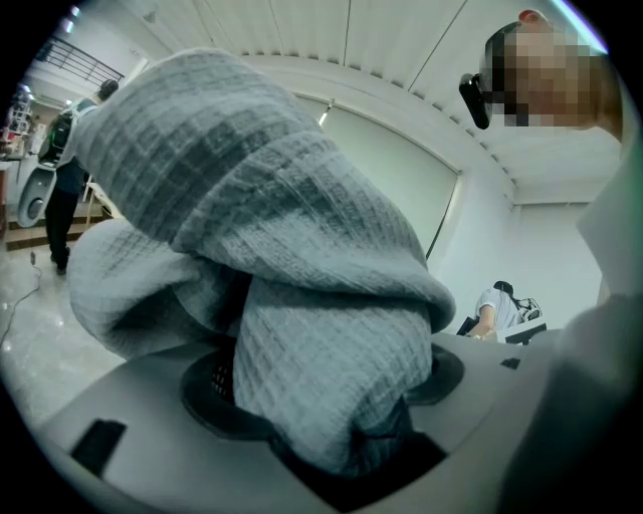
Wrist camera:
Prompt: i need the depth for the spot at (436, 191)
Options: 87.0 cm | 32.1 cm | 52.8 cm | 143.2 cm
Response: 143.2 cm

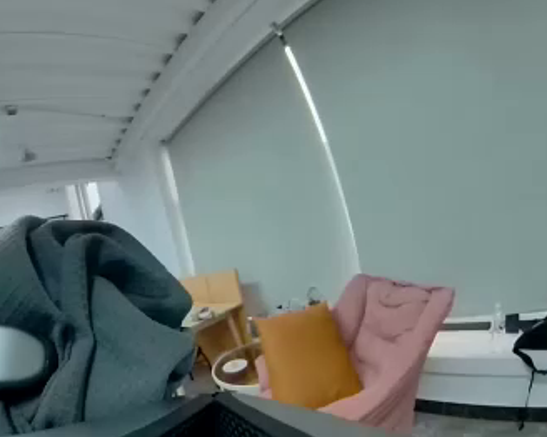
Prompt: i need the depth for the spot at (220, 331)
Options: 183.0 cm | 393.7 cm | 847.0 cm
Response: 183.0 cm

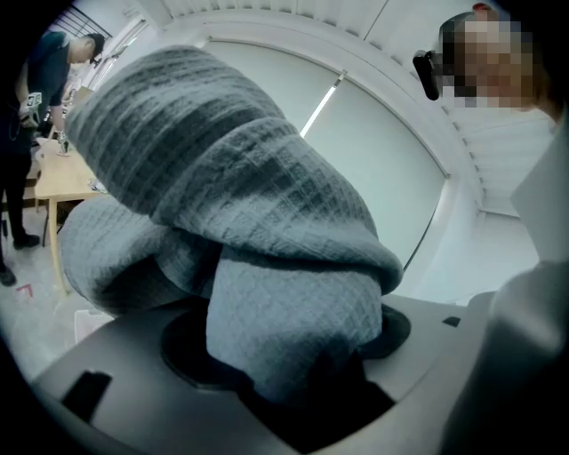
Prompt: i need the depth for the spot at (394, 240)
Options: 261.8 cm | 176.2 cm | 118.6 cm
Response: 118.6 cm

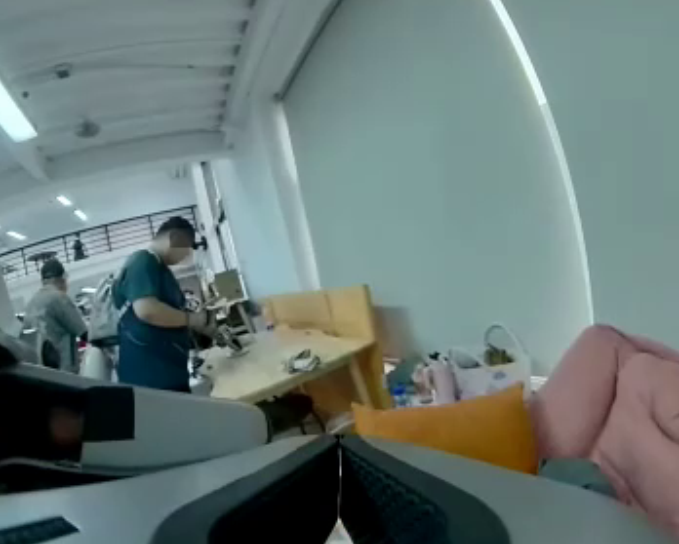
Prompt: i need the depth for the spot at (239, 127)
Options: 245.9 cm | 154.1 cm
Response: 245.9 cm

